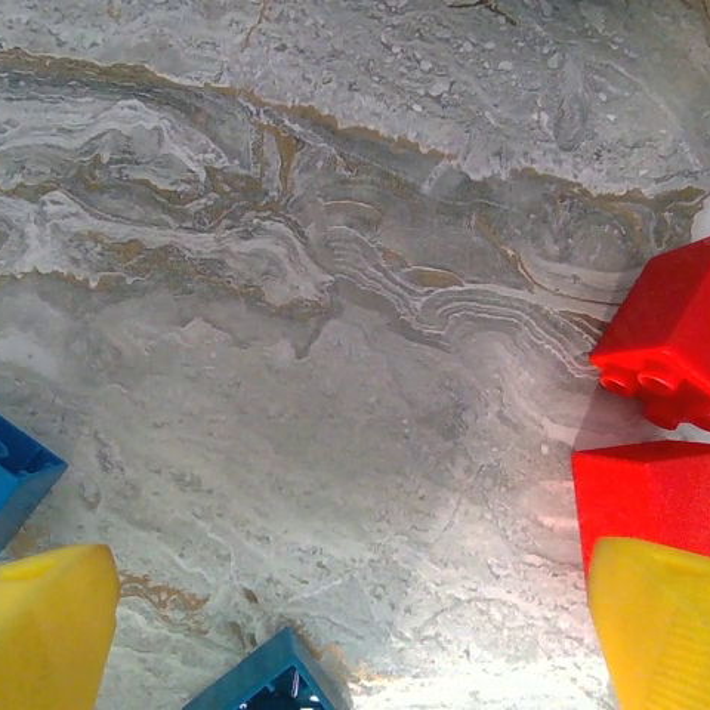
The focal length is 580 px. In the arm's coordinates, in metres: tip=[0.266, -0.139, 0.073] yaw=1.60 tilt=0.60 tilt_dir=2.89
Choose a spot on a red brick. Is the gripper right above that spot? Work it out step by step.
Red brick: at (672, 505)
Where the gripper would land: (309, 518)
Gap right in the picture ≈ 0.080 m
Gap up in the picture ≈ 0.005 m
Picture right, in the arm's axes = (cos(yaw), sin(yaw)) = (cos(1.60), sin(1.60)) = (-0.029, 1.000)
Picture up, in the arm's axes = (-sin(yaw), cos(yaw)) = (-1.000, -0.029)
Move = gap right × picture right + gap up × picture up = 0.080 × (-0.029, 1.000) + 0.005 × (-1.000, -0.029) = (-0.007, 0.080) m
Target = tip + move = (0.266, -0.139) + (-0.007, 0.080) = (0.259, -0.059) m
Length of the move = √((-0.007)² + 0.080²) = 0.080 m
Lined up (within 0.02 m)? 0.080 ≥ 0.02, so no
